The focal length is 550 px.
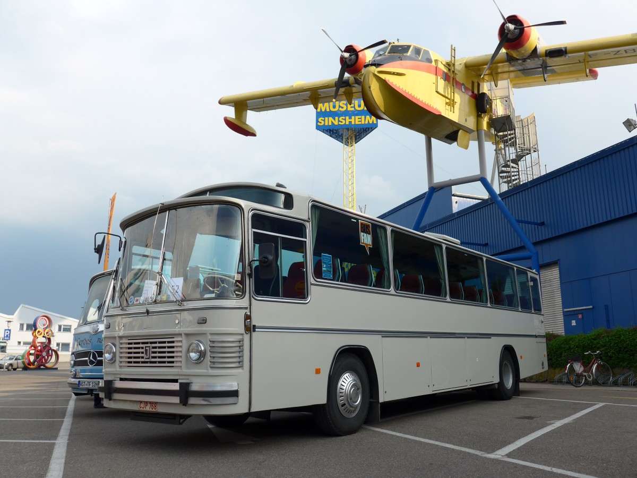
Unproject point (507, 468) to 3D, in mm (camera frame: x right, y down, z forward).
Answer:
(1741, 2112, 5016)

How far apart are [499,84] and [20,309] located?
6668 centimetres

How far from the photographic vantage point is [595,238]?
18.3 meters

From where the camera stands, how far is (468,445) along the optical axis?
612 centimetres

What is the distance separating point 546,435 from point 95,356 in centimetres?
735

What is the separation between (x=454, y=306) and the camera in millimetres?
9805

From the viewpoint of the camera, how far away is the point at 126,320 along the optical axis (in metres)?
6.40

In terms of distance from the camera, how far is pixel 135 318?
6.28m

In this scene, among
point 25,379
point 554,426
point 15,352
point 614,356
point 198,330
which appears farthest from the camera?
point 15,352

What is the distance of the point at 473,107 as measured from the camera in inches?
734

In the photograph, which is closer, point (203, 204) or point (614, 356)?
point (203, 204)

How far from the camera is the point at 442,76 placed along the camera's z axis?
1725cm

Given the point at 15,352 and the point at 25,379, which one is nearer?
the point at 25,379

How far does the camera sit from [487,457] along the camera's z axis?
5.50 metres

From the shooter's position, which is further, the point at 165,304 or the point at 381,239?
the point at 381,239

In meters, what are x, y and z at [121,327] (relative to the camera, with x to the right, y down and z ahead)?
(-2.33, 1.05, 6.45)

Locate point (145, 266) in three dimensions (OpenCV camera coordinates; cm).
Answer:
(-205, 32, 646)

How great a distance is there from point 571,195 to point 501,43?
603 cm

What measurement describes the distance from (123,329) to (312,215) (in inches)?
104

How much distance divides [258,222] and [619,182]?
15.2 metres

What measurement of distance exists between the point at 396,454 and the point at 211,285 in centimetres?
262

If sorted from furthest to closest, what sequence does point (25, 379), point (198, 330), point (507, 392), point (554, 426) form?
point (25, 379)
point (507, 392)
point (554, 426)
point (198, 330)

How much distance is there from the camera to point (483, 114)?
61.4 ft
